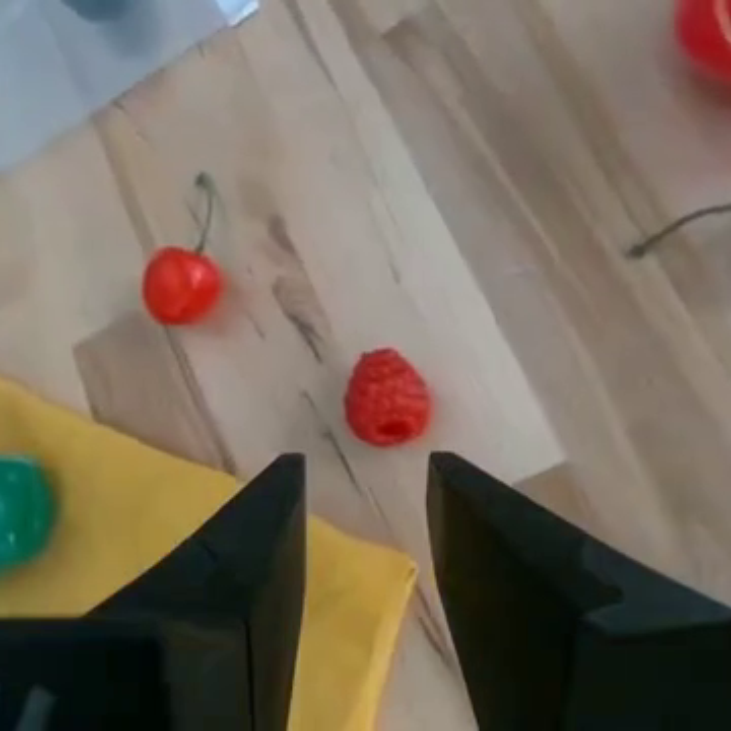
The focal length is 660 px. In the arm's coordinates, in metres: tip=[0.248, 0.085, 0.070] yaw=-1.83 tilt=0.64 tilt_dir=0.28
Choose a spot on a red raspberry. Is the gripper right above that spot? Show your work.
Red raspberry: pixel (388, 396)
Going straight down, the gripper lands at: (454, 485)
Error right in the picture: about -0.013 m
Error up in the picture: about 0.022 m
Picture right, in the arm's axes = (cos(yaw), sin(yaw)) = (cos(-1.83), sin(-1.83)) = (-0.256, -0.967)
Picture up, in the arm's axes = (-sin(yaw), cos(yaw)) = (0.967, -0.256)
Move = error right * picture right + error up * picture up = -0.013 * (-0.256, -0.967) + 0.022 * (0.967, -0.256) = (0.025, 0.007) m
Target = tip + move = (0.248, 0.085) + (0.025, 0.007) = (0.273, 0.092) m
Length of the move = sqrt(0.025^2 + 0.007^2) = 0.026 m
Lined up (within 0.02 m)? 0.026 >= 0.02, so no
